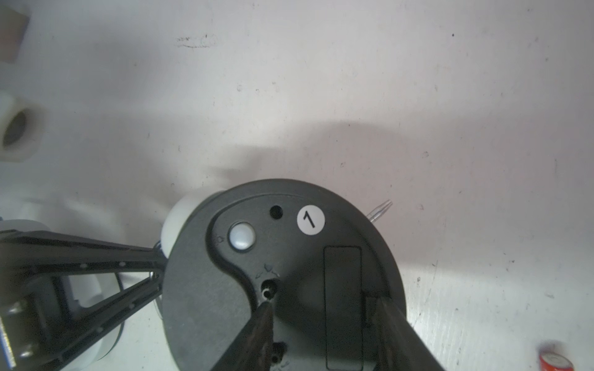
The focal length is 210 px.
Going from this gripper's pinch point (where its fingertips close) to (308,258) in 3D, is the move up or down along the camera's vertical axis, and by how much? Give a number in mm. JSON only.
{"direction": "up", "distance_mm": 25}

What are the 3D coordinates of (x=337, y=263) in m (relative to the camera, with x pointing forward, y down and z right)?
(0.087, 0.028, 0.012)

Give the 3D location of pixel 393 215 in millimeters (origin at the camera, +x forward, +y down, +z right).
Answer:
(140, 14, 56)

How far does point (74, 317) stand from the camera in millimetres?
118

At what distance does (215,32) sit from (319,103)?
103 mm

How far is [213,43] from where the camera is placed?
0.166 meters

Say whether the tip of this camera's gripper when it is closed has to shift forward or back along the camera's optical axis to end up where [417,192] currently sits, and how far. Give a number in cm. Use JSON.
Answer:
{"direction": "forward", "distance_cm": 4.2}

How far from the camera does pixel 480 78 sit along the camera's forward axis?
12.9 cm

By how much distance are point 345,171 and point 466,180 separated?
7.6cm

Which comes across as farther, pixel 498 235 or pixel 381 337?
pixel 498 235

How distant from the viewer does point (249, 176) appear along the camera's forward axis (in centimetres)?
16.0

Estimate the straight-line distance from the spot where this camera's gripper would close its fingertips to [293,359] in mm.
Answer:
19

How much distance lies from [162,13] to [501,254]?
0.305 metres

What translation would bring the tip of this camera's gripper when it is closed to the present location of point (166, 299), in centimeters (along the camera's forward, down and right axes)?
(0.4, -0.3, -6.9)

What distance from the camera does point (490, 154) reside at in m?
0.128

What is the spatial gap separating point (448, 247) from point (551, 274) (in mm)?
57

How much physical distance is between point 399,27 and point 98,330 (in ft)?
0.841

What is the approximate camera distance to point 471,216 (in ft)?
0.430

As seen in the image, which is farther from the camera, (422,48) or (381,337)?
(422,48)

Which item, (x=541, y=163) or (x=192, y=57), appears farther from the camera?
(x=192, y=57)

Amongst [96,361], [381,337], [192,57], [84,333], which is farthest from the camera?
[96,361]

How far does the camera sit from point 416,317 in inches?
5.46

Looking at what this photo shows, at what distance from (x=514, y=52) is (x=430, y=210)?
0.334ft

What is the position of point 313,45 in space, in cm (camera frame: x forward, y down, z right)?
(15.0, -10.0, 0.3)

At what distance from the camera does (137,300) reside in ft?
0.446

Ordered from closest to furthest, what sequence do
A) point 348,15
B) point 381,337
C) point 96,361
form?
1. point 381,337
2. point 348,15
3. point 96,361

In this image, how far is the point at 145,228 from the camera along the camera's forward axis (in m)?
0.181
